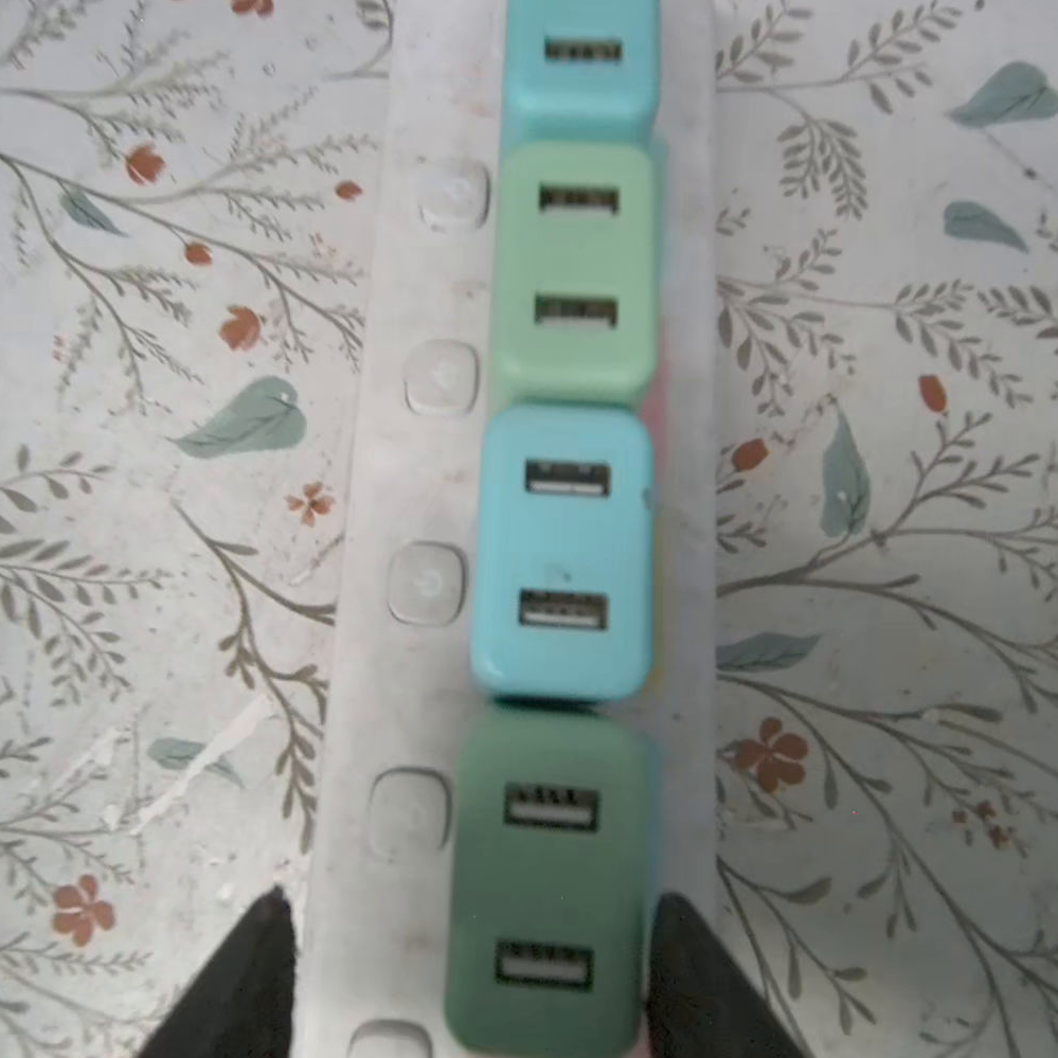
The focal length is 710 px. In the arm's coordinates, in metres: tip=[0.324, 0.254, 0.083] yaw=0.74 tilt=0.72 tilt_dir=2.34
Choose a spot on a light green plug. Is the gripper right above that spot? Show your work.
Light green plug: at (577, 261)
Where the gripper would land: (464, 933)
Gap right in the image ≈ 0.017 m
Gap up in the image ≈ 0.090 m
Image right, in the arm's axes = (cos(yaw), sin(yaw)) = (cos(0.74), sin(0.74)) = (0.738, 0.674)
Image up, in the arm's axes = (-sin(yaw), cos(yaw)) = (-0.674, 0.738)
Move = gap right * image right + gap up * image up = 0.017 * (0.738, 0.674) + 0.090 * (-0.674, 0.738) = (-0.048, 0.078) m
New position = tip + move = (0.324, 0.254) + (-0.048, 0.078) = (0.276, 0.332) m
Length of the move = sqrt((-0.048)^2 + 0.078^2) = 0.092 m
Lined up (within 0.02 m)? 0.092 >= 0.02, so no
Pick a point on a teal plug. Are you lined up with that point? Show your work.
Teal plug: at (583, 17)
Where the gripper would land: (464, 933)
Gap right in the image ≈ 0.020 m
Gap up in the image ≈ 0.130 m
Image right, in the arm's axes = (cos(yaw), sin(yaw)) = (cos(0.74), sin(0.74)) = (0.738, 0.674)
Image up, in the arm's axes = (-sin(yaw), cos(yaw)) = (-0.674, 0.738)
Move = gap right * image right + gap up * image up = 0.020 * (0.738, 0.674) + 0.130 * (-0.674, 0.738) = (-0.073, 0.109) m
New position = tip + move = (0.324, 0.254) + (-0.073, 0.109) = (0.251, 0.363) m
Length of the move = sqrt((-0.073)^2 + 0.109^2) = 0.131 m
Lined up (within 0.02 m)? 0.131 >= 0.02, so no
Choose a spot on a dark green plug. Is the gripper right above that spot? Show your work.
Dark green plug: at (545, 875)
Where the gripper would land: (464, 933)
Gap right in the image ≈ 0.010 m
Gap up in the image ≈ 0.007 m
Image right, in the arm's axes = (cos(yaw), sin(yaw)) = (cos(0.74), sin(0.74)) = (0.738, 0.674)
Image up, in the arm's axes = (-sin(yaw), cos(yaw)) = (-0.674, 0.738)
Move = gap right * image right + gap up * image up = 0.010 * (0.738, 0.674) + 0.007 * (-0.674, 0.738) = (0.003, 0.012) m
New position = tip + move = (0.324, 0.254) + (0.003, 0.012) = (0.327, 0.266) m
Length of the move = sqrt(0.003^2 + 0.012^2) = 0.012 m
Lined up (within 0.02 m)? 0.012 < 0.02, so yes
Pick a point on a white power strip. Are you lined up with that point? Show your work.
White power strip: at (363, 460)
Where the gripper would land: (464, 933)
Gap right in the image ≈ -0.023 m
Gap up in the image ≈ 0.077 m
Image right, in the arm's axes = (cos(yaw), sin(yaw)) = (cos(0.74), sin(0.74)) = (0.738, 0.674)
Image up, in the arm's axes = (-sin(yaw), cos(yaw)) = (-0.674, 0.738)
Move = gap right * image right + gap up * image up = -0.023 * (0.738, 0.674) + 0.077 * (-0.674, 0.738) = (-0.069, 0.041) m
New position = tip + move = (0.324, 0.254) + (-0.069, 0.041) = (0.255, 0.295) m
Length of the move = sqrt((-0.069)^2 + 0.041^2) = 0.080 m
Lined up (within 0.02 m)? 0.080 >= 0.02, so no
